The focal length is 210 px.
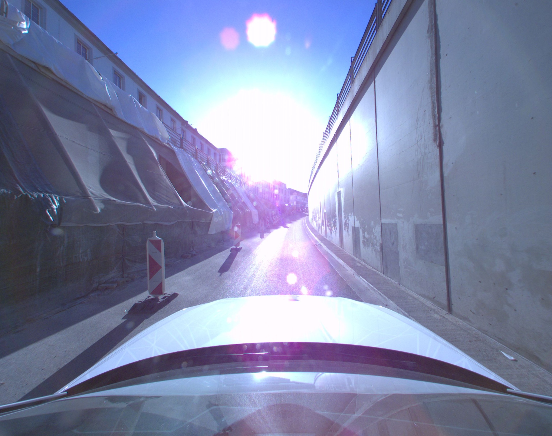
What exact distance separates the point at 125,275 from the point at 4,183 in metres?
2.93

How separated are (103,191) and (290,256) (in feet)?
19.3

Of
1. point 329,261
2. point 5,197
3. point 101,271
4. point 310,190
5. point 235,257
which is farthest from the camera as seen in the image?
point 310,190

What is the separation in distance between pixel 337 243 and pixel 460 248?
702 centimetres

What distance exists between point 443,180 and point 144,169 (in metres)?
8.17

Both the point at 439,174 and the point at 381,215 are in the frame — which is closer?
the point at 439,174

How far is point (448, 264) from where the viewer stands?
2.94m

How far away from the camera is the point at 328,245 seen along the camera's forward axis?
989 centimetres

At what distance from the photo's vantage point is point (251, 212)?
2078cm

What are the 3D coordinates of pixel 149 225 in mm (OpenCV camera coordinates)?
(-3915, 249, 6199)

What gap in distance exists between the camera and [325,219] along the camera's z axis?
516 inches

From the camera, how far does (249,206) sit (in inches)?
859

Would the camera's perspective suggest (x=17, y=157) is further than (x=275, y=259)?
No

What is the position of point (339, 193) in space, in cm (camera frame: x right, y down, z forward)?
(255, -99, 881)

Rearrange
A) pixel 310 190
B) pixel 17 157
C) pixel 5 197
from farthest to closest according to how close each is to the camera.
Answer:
pixel 310 190 → pixel 17 157 → pixel 5 197

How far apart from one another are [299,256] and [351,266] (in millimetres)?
2451

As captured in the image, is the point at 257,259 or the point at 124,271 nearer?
the point at 124,271

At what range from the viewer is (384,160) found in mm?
4686

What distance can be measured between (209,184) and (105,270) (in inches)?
371

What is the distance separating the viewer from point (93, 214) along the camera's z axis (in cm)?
433

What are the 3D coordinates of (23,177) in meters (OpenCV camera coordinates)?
(-4.26, -0.64, 3.43)

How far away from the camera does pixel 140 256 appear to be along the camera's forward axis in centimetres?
584

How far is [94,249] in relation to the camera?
14.5 ft
